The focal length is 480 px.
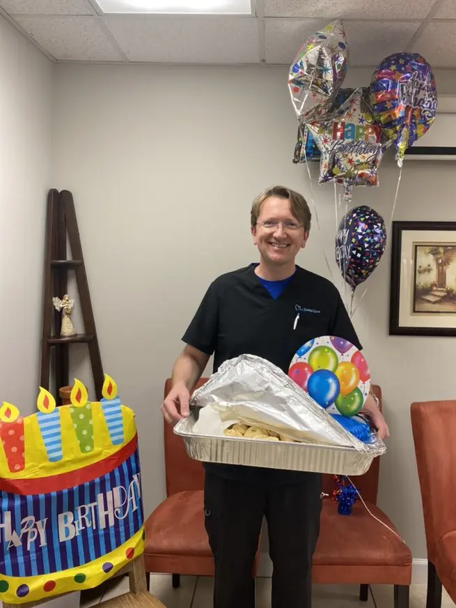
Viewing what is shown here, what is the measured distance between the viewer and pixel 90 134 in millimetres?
2123

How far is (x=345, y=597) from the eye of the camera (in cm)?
201

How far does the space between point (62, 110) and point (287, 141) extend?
100cm

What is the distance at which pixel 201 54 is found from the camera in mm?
1959

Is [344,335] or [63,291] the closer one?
[344,335]

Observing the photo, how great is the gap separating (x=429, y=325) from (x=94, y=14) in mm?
1786

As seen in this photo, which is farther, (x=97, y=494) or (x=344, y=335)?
(x=344, y=335)

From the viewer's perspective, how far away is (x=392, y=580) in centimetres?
161

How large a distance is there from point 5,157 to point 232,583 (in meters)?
1.63

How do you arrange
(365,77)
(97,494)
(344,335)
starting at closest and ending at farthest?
(97,494), (344,335), (365,77)

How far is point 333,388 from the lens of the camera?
1.28 m

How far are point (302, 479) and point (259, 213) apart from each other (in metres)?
0.79

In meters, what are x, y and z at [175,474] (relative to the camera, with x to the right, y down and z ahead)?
(-0.22, 0.72, 2.03)

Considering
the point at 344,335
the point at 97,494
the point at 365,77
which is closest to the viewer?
the point at 97,494

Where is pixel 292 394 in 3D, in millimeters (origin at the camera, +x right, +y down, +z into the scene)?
(164, 231, 1237)

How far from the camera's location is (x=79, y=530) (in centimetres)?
126

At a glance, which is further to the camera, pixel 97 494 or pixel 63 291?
pixel 63 291

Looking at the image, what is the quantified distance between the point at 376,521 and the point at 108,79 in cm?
211

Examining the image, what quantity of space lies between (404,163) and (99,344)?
156cm

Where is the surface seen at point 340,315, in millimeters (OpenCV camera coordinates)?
(361, 37, 1543)

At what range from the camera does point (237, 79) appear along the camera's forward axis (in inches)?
82.0

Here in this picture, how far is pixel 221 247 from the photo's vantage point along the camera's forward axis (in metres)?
2.14

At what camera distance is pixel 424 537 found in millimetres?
2180
